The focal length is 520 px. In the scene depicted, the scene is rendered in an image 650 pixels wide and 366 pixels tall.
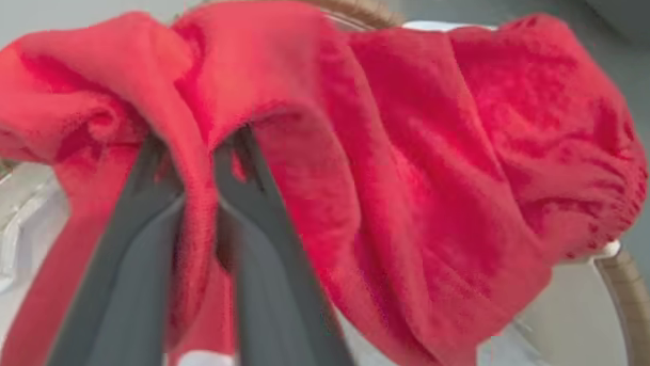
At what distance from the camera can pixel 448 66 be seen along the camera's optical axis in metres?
0.188

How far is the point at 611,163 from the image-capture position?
208 mm

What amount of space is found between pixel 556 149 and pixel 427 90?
0.056 m

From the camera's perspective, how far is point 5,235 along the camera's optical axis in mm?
192

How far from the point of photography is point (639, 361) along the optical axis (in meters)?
0.228

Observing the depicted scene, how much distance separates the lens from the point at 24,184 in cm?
18.5

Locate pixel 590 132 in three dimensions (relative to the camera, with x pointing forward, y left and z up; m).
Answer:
(0.211, -0.093, 0.019)

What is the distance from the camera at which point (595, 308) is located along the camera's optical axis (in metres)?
0.240

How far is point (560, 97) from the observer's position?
0.699ft

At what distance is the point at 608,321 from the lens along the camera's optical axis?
0.779ft

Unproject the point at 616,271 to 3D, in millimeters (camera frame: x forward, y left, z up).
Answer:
(228, -106, -32)

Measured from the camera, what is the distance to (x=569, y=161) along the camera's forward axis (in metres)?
0.208

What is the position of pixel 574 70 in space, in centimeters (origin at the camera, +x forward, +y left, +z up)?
(21.3, -8.9, 4.2)
